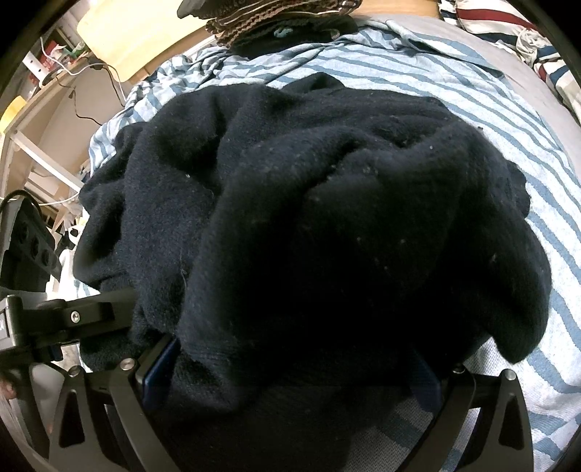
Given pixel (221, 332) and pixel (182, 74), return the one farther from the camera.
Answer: pixel (182, 74)
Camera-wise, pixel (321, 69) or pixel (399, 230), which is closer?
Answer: pixel (399, 230)
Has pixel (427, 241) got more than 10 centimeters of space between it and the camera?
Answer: no
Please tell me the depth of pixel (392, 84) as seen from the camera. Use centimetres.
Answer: about 15 centimeters
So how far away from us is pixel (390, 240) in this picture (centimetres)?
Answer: about 7 centimeters
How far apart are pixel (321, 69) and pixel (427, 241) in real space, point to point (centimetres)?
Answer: about 25 centimeters
